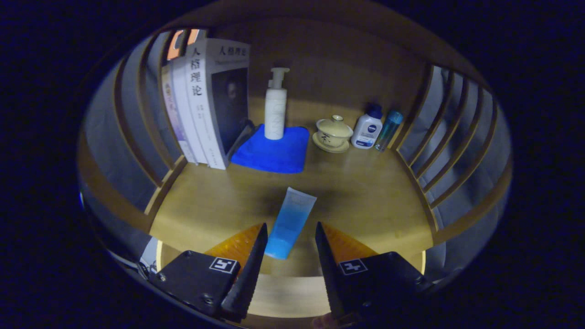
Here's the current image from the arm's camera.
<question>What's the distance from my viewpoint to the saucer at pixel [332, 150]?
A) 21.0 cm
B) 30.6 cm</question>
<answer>B</answer>
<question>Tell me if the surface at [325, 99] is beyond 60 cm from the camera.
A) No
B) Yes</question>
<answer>A</answer>
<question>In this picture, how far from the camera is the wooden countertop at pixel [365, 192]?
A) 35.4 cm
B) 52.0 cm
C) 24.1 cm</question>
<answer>C</answer>
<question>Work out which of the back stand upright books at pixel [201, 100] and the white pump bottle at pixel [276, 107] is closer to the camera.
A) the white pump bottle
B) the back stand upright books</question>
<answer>B</answer>
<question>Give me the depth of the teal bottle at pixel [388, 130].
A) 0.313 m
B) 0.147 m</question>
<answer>A</answer>
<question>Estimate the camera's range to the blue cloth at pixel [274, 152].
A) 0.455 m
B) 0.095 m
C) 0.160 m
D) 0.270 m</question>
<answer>D</answer>
